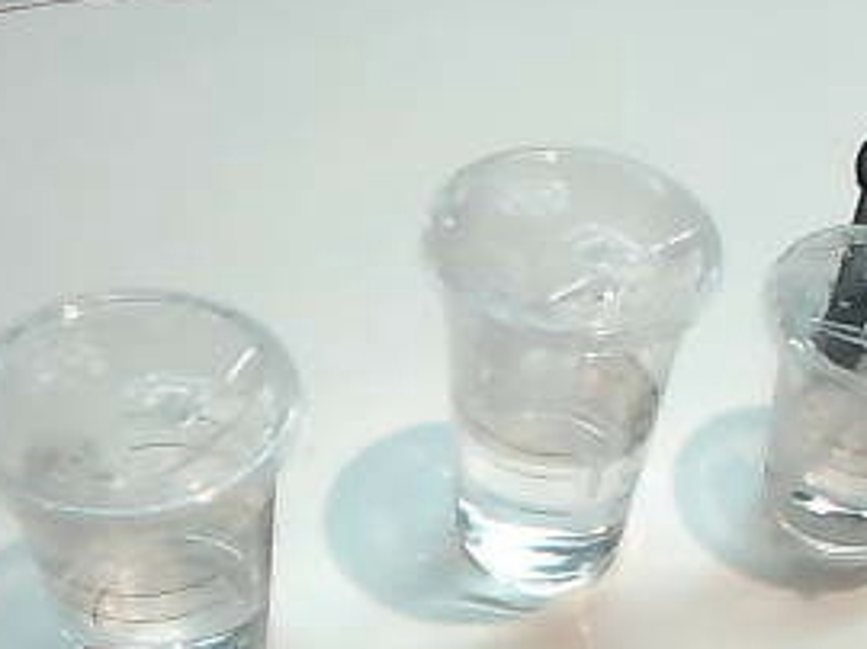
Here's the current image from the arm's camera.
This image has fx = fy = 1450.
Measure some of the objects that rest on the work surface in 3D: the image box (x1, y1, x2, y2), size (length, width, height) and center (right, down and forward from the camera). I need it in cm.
- clear glass: [427, 148, 719, 598]; [9.0, 7.7, 14.7]; [4.3, 2.7, 52.0] cm

